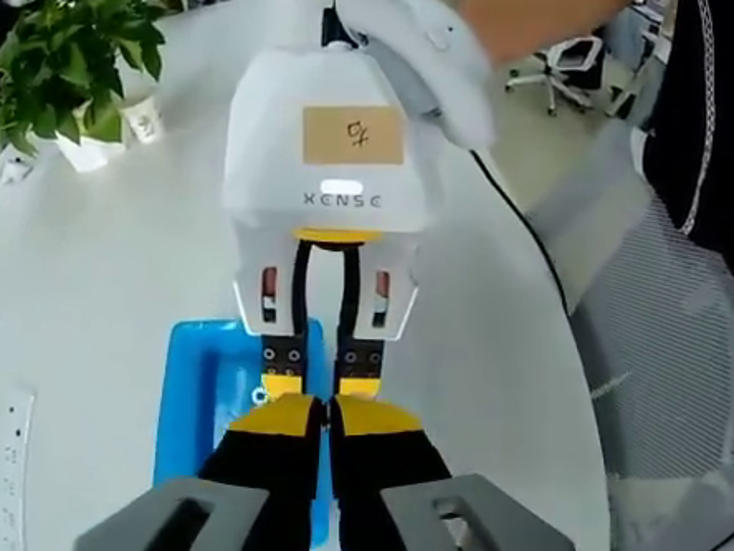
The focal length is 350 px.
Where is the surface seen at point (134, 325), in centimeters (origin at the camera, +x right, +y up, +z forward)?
(-23.5, -5.7, 30.0)

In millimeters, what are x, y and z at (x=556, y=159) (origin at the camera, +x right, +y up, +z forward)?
(1002, 564, 1558)

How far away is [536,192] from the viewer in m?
1.426

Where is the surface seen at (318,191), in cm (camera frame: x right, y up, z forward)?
(-1.2, 2.1, 8.4)

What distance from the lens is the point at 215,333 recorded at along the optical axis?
0.258 metres

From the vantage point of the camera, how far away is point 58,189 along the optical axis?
0.420 metres

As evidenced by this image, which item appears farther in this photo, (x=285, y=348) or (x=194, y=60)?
(x=194, y=60)

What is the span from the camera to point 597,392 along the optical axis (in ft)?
0.934

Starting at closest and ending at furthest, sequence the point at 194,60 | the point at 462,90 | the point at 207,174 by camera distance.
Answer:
the point at 462,90
the point at 207,174
the point at 194,60

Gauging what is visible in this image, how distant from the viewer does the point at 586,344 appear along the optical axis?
0.310m

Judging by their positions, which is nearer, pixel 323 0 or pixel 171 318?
pixel 171 318

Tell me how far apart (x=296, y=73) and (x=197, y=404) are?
0.268 m

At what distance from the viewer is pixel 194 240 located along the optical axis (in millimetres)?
361

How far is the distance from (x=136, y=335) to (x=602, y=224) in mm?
483

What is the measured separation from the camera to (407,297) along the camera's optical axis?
16.5cm

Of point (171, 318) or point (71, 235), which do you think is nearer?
point (171, 318)

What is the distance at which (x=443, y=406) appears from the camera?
270 mm

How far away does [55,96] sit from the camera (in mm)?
277

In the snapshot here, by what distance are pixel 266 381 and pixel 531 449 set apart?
0.226 meters

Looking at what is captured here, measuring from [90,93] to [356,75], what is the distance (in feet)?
1.528

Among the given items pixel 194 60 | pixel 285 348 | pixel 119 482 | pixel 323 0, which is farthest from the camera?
pixel 323 0

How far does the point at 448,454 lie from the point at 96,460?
31.2 centimetres
